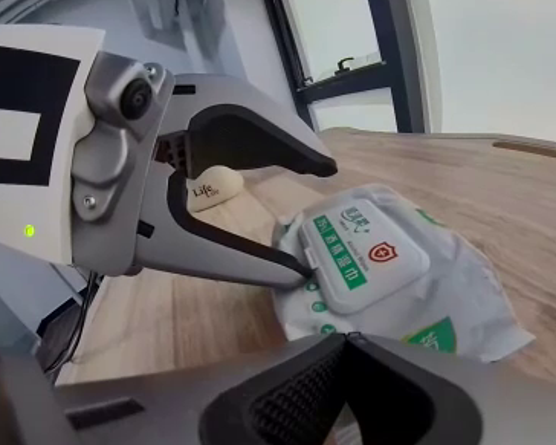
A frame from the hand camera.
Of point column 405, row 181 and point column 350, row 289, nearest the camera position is point column 350, row 289.
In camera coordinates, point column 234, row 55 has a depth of 139.6 centimetres.
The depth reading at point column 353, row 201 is 18.6 centimetres.
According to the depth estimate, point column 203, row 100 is 12.3 centimetres from the camera.
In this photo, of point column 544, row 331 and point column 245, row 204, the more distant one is point column 245, row 204.
